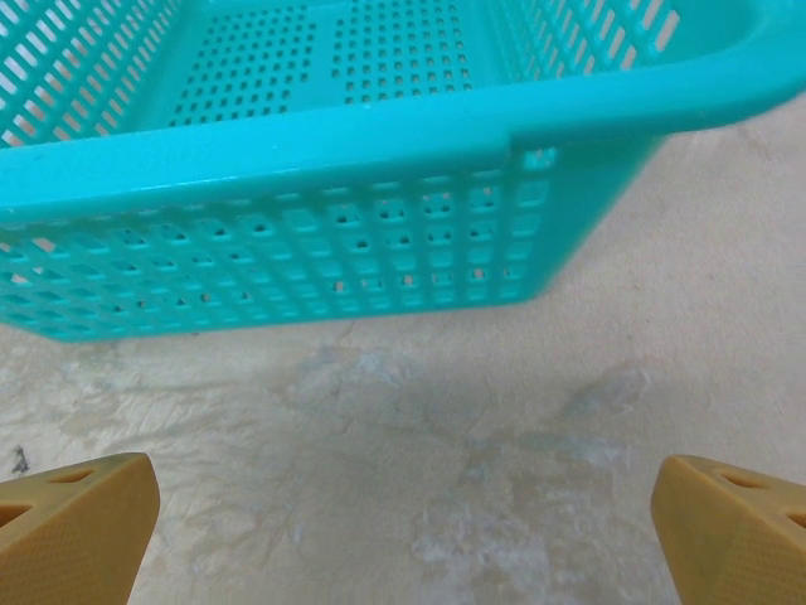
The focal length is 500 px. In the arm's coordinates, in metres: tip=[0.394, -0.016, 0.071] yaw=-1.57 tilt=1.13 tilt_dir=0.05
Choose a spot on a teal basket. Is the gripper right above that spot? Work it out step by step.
Teal basket: pixel (311, 160)
Spot straight below the gripper: (423, 546)
Gap right in the picture ≈ -0.010 m
Gap up in the picture ≈ 0.035 m
Picture right, in the arm's axes = (cos(yaw), sin(yaw)) = (cos(-1.57), sin(-1.57)) = (0.001, -1.000)
Picture up, in the arm's axes = (-sin(yaw), cos(yaw)) = (1.000, 0.001)
Move = gap right × picture right + gap up × picture up = -0.010 × (0.001, -1.000) + 0.035 × (1.000, 0.001) = (0.035, 0.010) m
Target = tip + move = (0.394, -0.016) + (0.035, 0.010) = (0.429, -0.006) m
Length of the move = √(0.035² + 0.010²) = 0.036 m
Lined up (within 0.02 m)? 0.036 ≥ 0.02, so no
